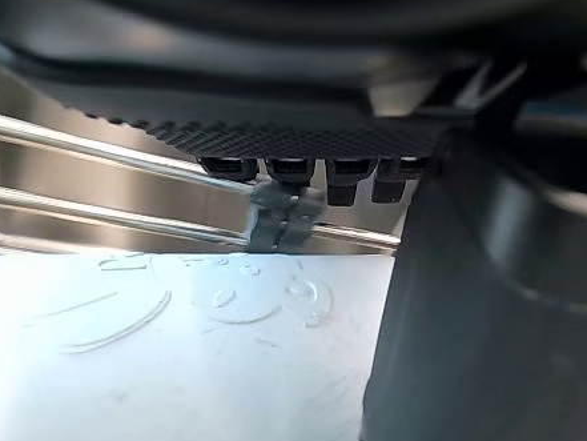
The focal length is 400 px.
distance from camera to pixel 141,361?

0.081 m

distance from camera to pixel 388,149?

0.069 m

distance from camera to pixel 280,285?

0.098 m

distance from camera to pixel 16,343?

0.080 m

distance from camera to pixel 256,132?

0.067 m

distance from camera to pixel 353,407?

0.086 m

